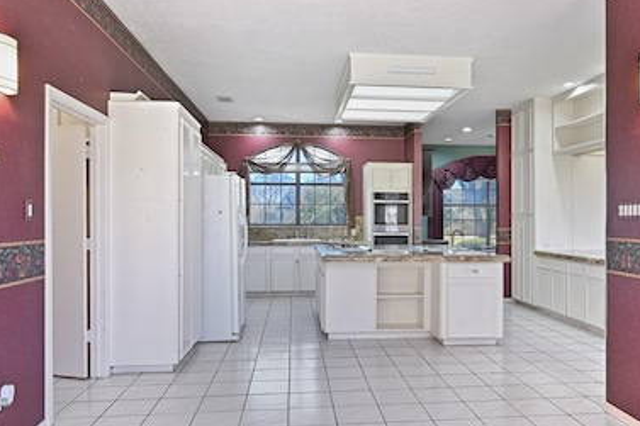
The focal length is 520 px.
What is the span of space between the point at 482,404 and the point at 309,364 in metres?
1.57

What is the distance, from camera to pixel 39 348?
3.08 m

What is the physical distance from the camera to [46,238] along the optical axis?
10.3 ft

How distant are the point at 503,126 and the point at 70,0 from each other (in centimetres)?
614

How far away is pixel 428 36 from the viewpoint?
449 centimetres

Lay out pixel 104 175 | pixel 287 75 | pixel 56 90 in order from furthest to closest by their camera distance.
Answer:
pixel 287 75 → pixel 104 175 → pixel 56 90

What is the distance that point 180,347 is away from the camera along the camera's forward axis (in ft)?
14.2

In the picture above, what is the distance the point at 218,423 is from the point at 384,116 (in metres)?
4.09

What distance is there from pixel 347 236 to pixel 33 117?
6.45 meters

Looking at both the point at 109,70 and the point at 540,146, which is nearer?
the point at 109,70

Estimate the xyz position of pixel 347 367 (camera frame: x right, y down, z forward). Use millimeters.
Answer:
(233, 1283, 4286)

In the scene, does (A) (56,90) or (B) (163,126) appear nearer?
(A) (56,90)

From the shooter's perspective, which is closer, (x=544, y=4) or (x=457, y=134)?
(x=544, y=4)

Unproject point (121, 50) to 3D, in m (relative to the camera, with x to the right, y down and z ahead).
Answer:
(-1.66, -1.37, 4.46)

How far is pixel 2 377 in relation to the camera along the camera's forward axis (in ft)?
8.81

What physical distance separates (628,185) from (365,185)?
5.73m

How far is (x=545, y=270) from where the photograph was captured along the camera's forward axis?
6.46 m

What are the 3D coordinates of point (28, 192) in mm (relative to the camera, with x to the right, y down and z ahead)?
(-1611, -112, 2967)

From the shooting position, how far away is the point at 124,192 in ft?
13.8

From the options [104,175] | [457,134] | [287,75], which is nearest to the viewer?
[104,175]

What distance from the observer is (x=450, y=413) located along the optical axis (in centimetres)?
322

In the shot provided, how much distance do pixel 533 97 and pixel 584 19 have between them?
2725 mm

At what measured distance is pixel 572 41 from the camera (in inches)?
180
